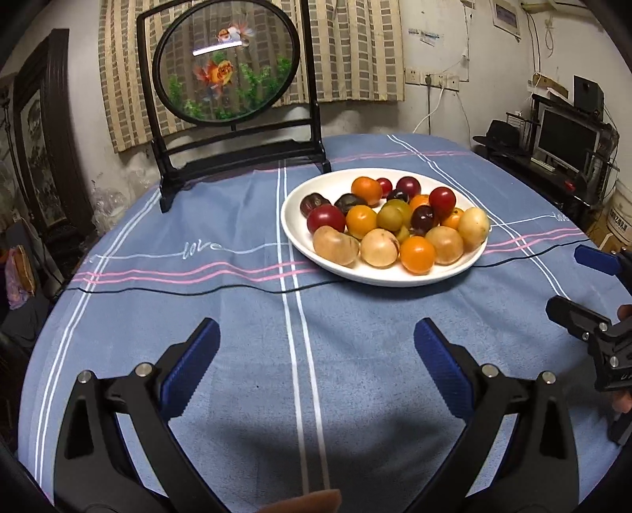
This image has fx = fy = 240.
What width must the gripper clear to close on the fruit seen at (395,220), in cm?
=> approximately 2.8 cm
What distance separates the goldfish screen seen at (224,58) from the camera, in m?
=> approximately 0.340 m
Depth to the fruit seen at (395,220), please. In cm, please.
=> approximately 23.8 cm
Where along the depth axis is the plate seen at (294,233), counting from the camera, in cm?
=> approximately 26.5 cm
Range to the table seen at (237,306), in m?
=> approximately 0.219 m
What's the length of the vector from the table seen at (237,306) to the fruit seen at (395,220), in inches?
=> approximately 7.0 in
